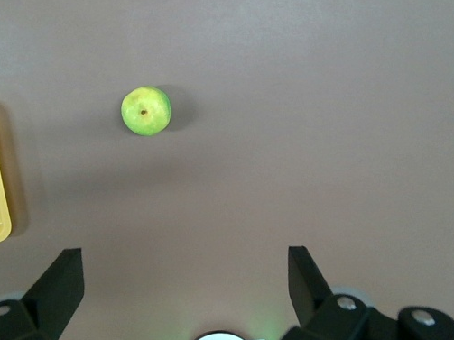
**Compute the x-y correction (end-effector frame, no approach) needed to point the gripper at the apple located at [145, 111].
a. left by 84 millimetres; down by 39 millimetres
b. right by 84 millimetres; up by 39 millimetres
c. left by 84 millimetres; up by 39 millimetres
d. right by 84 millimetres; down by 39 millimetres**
c

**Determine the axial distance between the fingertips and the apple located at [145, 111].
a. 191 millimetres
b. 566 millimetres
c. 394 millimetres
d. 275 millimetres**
c

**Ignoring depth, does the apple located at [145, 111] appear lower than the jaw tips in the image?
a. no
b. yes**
a

